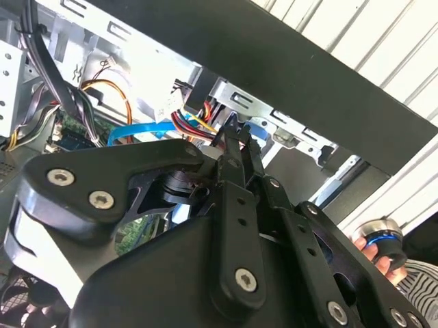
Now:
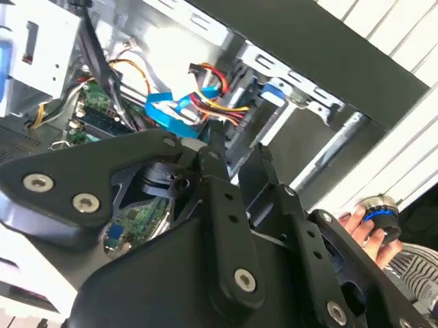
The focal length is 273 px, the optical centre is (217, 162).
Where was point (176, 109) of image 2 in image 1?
[157, 135]
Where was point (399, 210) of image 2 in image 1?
[403, 234]
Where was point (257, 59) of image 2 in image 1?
[233, 97]
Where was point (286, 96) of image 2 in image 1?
[270, 134]
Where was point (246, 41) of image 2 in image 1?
[218, 78]
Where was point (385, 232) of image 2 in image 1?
[390, 259]
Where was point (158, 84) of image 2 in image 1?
[141, 104]
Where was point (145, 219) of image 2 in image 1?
[132, 242]
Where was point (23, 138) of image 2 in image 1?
out of view
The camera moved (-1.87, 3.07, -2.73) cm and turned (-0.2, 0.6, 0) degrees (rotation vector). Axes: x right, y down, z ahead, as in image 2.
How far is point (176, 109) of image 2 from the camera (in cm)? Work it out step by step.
Match in image 1: (157, 135)
Lens distortion: small
With the camera's turn undone = (157, 135) rotated by (0.2, -0.6, 0) degrees = (154, 134)
Shift in y = 134 - 109 = 25 px
Pixels from centre = 134 - 162 = -28 px
Depth = (focal length × move down - pixels from centre × move ahead) / shift = (273 × 3.07 - (-28) × (-2.73)) / 25 = (838.11 - 76.44) / 25 = 761.67 / 25 = 30.5 cm
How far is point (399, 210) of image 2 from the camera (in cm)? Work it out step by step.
Match in image 1: (403, 234)
Lens distortion: small
With the camera's turn undone = (403, 234) rotated by (0.2, -0.6, 0) degrees = (399, 232)
Shift in y = 232 - 210 = 22 px
Pixels from centre = 232 - 162 = 70 px
Depth = (focal length × move down - pixels from centre × move ahead) / shift = (273 × 3.07 - 70 × (-2.73)) / 22 = (838.11 - (-191.1)) / 22 = 1029.21 / 22 = 46.8 cm
